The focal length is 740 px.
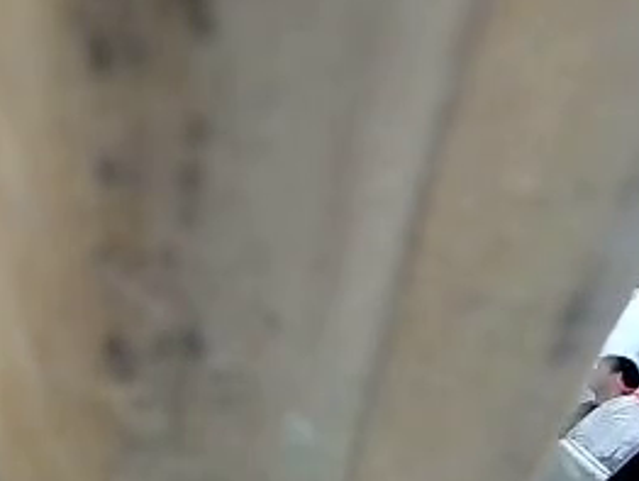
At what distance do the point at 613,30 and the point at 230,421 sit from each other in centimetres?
2.9

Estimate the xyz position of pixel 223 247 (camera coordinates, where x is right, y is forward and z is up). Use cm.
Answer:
(-0.5, 3.9, 0.0)

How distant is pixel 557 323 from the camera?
0.152 feet

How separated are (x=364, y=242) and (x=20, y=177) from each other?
0.019 metres

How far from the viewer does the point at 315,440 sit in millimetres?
47

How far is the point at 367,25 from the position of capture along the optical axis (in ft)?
0.118

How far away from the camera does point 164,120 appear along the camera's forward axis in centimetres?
3.5

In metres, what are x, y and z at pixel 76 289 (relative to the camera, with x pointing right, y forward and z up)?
(-0.013, 0.039, -0.003)

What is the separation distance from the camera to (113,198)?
37mm

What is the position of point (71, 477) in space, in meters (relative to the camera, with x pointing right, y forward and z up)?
(-0.016, 0.046, -0.016)

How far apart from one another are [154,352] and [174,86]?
1.5 cm

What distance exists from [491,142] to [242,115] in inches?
0.52

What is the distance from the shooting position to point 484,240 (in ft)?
0.141

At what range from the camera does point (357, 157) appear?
0.039m

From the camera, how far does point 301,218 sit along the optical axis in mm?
39

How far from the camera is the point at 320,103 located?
3.7 cm
